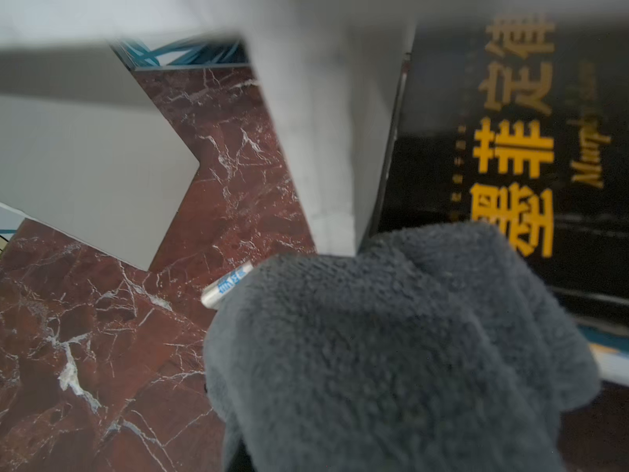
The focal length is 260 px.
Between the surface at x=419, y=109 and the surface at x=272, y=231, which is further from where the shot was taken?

The surface at x=272, y=231.

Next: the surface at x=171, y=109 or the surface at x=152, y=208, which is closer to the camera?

The surface at x=152, y=208.

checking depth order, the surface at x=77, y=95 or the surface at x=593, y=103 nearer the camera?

The surface at x=593, y=103.

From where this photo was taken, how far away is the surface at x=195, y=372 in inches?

9.7 inches.

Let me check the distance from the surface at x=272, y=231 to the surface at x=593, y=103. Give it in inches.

9.6 inches.

